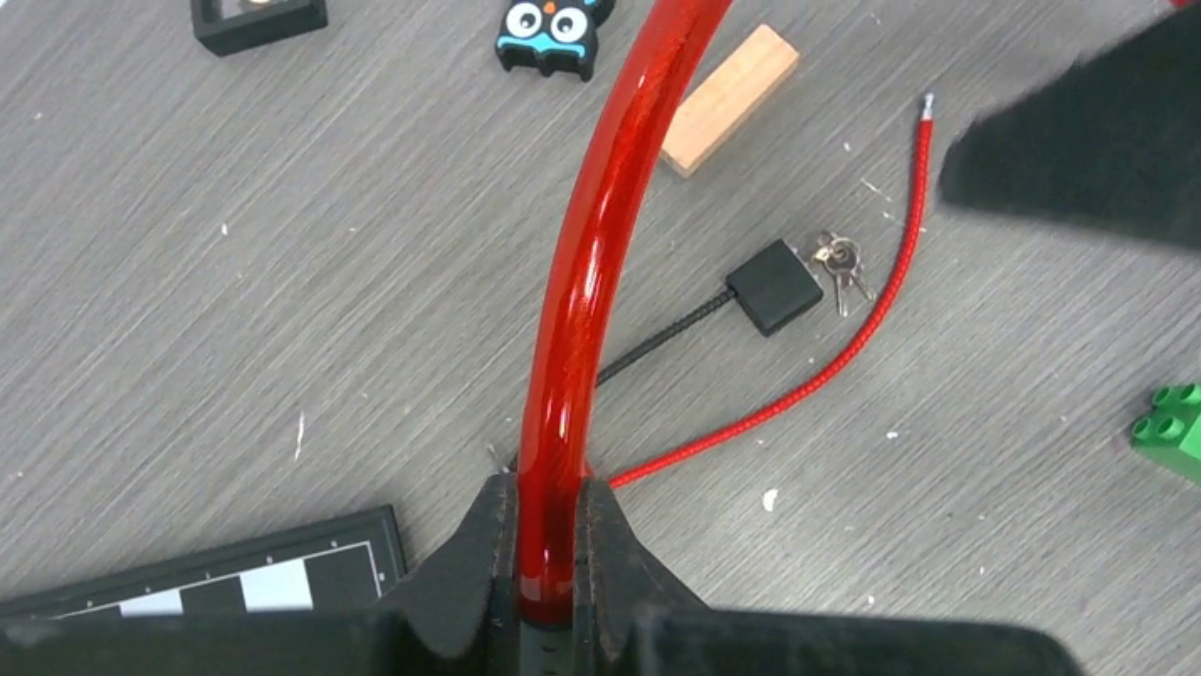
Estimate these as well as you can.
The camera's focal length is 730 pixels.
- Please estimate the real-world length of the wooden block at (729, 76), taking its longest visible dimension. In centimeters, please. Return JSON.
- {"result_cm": 7.7}
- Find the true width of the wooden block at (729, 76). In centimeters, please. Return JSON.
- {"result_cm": 2.7}
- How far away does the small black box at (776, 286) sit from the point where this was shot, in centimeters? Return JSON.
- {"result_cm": 32.7}
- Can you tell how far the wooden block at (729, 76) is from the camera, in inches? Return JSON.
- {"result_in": 13.4}
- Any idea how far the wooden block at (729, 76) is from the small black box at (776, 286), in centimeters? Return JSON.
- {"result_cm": 10.4}
